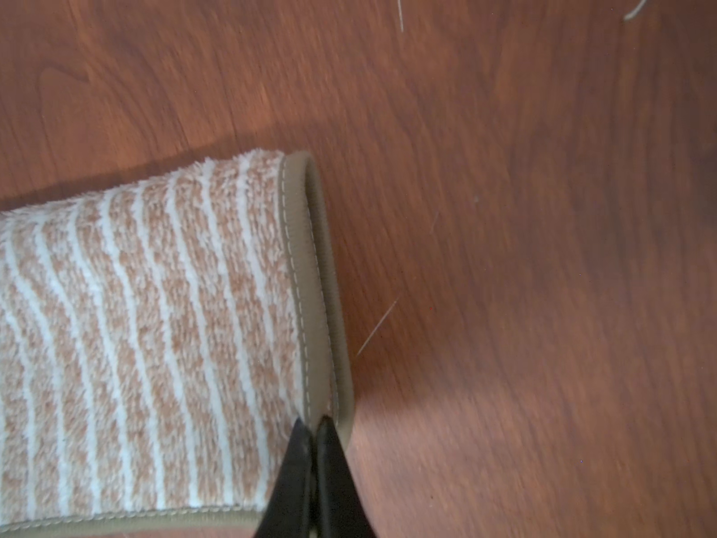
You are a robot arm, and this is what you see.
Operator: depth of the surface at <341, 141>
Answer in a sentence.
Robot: I'd say 11.3 centimetres.
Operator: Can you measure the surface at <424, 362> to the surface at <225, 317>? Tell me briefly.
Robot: Estimated: 7.7 centimetres.
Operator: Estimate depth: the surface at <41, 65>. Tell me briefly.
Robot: 10.6 centimetres or so.
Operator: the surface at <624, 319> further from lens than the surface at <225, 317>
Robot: Yes.
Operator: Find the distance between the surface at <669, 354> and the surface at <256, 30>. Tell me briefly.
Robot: Roughly 18.7 centimetres.
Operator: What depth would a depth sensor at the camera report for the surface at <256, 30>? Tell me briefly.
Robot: Depth: 10.8 centimetres.
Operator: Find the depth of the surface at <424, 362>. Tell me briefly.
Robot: Looks like 12.3 centimetres.
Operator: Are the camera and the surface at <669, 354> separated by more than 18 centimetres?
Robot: No.
